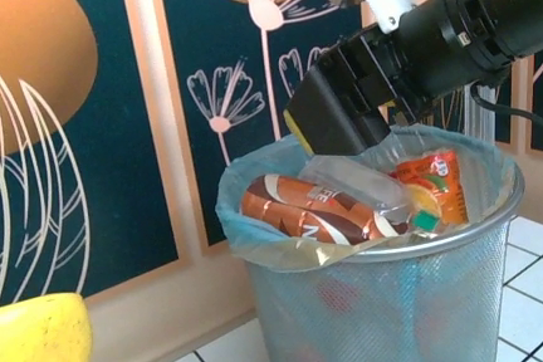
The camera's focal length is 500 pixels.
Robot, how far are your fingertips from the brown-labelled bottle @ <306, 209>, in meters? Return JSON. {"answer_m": 0.286}
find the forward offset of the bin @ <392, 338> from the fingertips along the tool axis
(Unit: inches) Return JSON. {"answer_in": 7.3}
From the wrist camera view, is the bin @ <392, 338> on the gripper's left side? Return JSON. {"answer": false}
